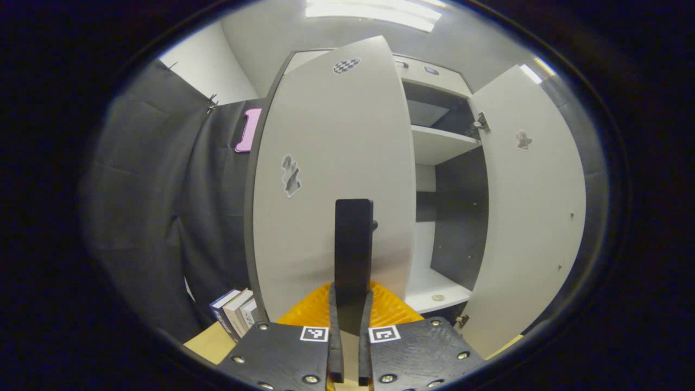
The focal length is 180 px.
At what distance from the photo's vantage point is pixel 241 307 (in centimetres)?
6.7

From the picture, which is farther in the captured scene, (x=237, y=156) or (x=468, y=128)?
(x=237, y=156)

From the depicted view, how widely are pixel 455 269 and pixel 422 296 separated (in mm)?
31

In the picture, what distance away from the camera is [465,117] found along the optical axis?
0.08m

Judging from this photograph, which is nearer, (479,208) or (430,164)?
(479,208)

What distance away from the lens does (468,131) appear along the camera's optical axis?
0.252ft

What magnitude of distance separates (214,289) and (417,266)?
0.23 m

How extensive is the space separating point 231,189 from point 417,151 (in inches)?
7.07

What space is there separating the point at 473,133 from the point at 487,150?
0.056ft

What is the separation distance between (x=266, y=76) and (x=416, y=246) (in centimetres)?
49.9

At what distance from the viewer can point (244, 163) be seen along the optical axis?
16.1cm

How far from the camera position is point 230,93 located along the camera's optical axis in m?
0.21

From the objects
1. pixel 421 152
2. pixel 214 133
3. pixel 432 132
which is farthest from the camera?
pixel 214 133

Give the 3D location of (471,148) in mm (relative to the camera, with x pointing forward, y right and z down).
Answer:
(77, 71, -32)

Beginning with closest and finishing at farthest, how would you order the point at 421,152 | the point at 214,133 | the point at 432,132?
the point at 432,132
the point at 421,152
the point at 214,133

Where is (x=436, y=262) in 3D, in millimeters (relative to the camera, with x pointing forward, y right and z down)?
(110, 68, 54)

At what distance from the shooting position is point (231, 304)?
2.59 inches

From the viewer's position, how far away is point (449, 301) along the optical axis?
61 millimetres

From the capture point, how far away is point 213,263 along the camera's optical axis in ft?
0.47

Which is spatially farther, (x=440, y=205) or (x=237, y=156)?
(x=237, y=156)

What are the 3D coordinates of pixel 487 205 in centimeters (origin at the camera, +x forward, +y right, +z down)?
(6.6, 7.0, 0.4)

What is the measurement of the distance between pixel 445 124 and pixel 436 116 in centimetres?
1.1

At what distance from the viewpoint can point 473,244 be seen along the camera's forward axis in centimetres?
7.3
